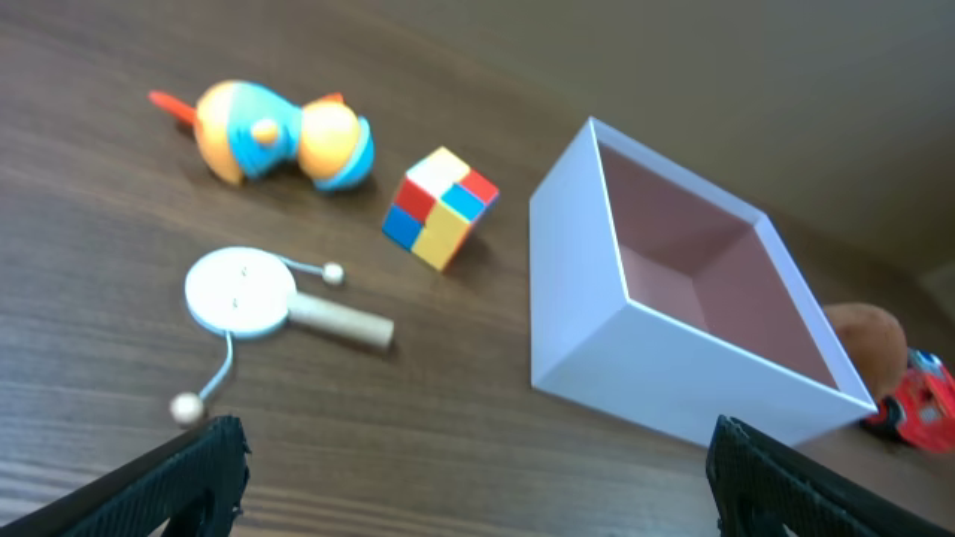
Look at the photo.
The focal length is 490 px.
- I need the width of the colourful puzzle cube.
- About 5.2cm.
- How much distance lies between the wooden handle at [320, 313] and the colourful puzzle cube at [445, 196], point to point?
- About 10.4cm.
